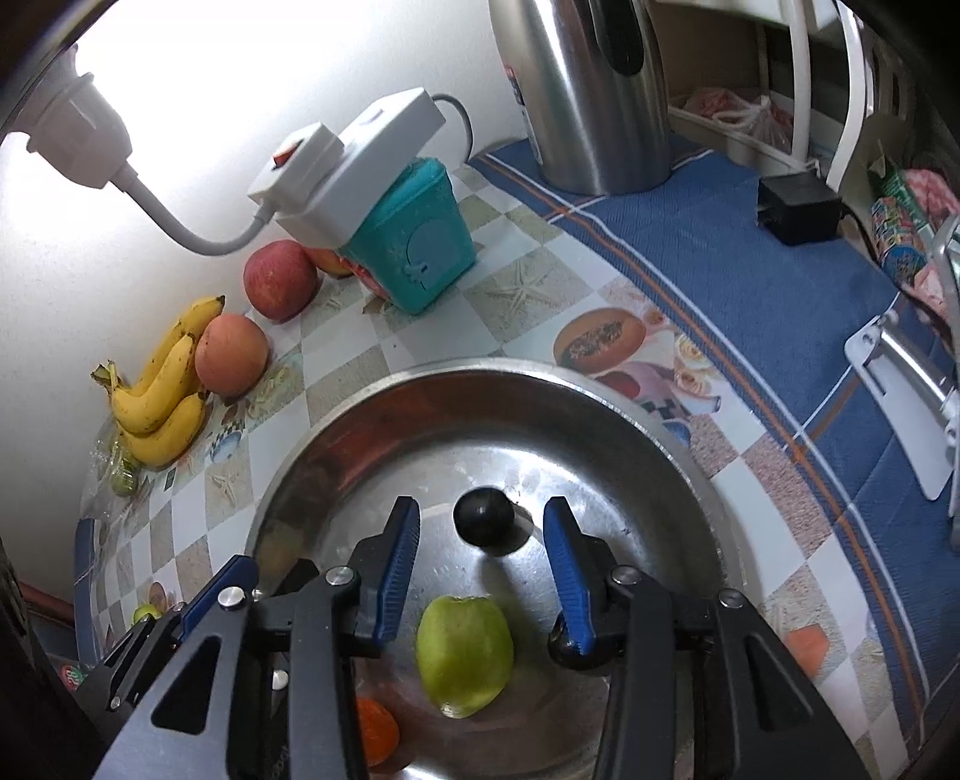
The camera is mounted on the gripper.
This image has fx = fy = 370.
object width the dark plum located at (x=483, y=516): 25 millimeters.
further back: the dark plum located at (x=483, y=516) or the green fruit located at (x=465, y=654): The dark plum.
